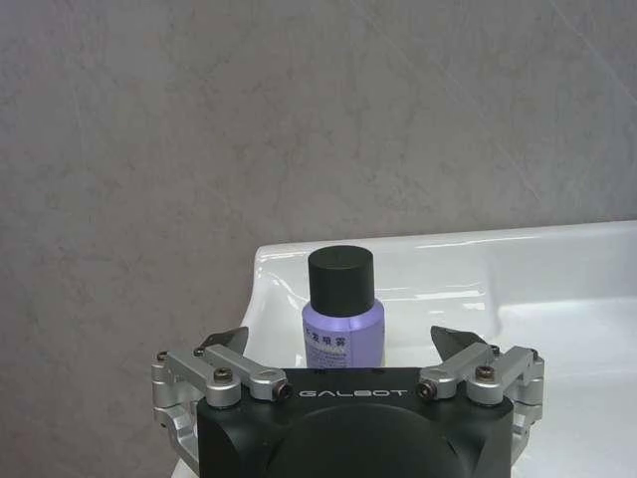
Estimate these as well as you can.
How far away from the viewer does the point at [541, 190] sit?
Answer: roughly 0.357 metres
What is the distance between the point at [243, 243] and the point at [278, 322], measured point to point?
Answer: roughly 0.102 metres
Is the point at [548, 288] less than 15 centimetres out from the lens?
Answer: no
